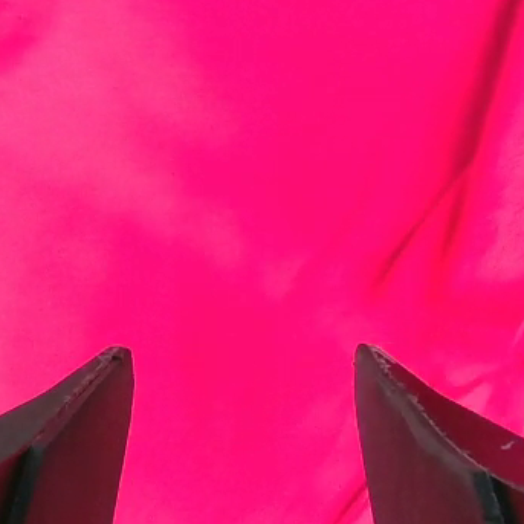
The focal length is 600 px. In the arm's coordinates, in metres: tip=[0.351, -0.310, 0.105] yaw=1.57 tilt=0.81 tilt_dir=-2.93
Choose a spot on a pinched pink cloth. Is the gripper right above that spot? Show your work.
Pinched pink cloth: pixel (237, 148)
Where the gripper would land: (290, 316)
Error right in the image ≈ -0.020 m
Error up in the image ≈ 0.064 m
Image right, in the arm's axes = (cos(yaw), sin(yaw)) = (cos(1.57), sin(1.57)) = (0.001, 1.000)
Image up, in the arm's axes = (-sin(yaw), cos(yaw)) = (-1.000, 0.001)
Move = error right × image right + error up × image up = -0.020 × (0.001, 1.000) + 0.064 × (-1.000, 0.001) = (-0.064, -0.020) m
Target = tip + move = (0.351, -0.310) + (-0.064, -0.020) = (0.287, -0.330) m
Length of the move = √((-0.064)² + (-0.020)²) = 0.067 m
Lined up (within 0.02 m)? 0.067 ≥ 0.02, so no
